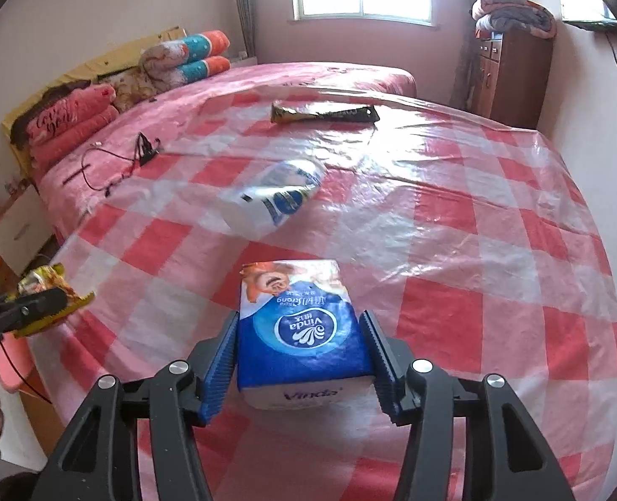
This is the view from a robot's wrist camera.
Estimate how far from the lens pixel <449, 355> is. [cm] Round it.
12 centimeters.
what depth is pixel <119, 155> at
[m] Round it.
0.67 meters.
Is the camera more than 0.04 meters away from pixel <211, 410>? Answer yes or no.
Yes.
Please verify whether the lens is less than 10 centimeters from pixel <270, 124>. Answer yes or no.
No.
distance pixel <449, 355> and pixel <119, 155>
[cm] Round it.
99 centimeters.
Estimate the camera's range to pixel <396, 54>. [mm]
1824 millimeters.
